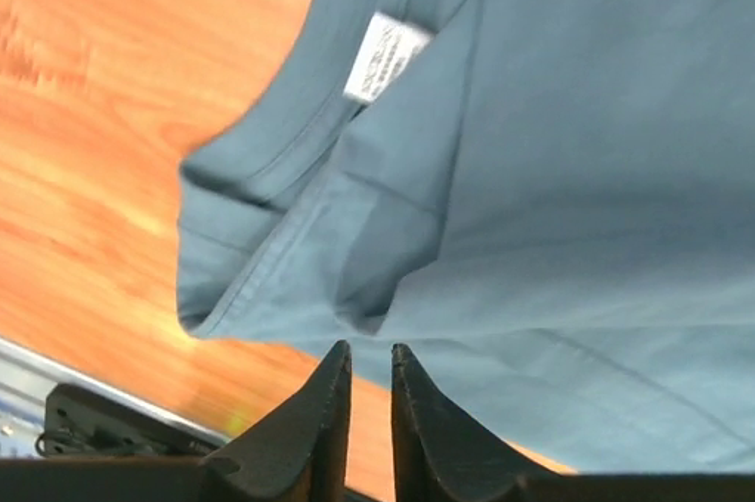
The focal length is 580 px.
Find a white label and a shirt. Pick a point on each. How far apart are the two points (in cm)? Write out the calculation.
White label: at (384, 55), depth ≈ 17.2 cm
Shirt: at (602, 188), depth ≈ 18.4 cm
Difference in the image plane ≈ 7.9 cm
Depth difference = 18.4 − 17.2 = 1.2 cm
Straight-line distance = √(difference in the image plane² + depth difference²) = √(7.9² + 1.2²) = 8.0 cm
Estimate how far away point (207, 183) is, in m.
0.22
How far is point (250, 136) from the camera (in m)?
0.20
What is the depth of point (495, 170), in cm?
18.8
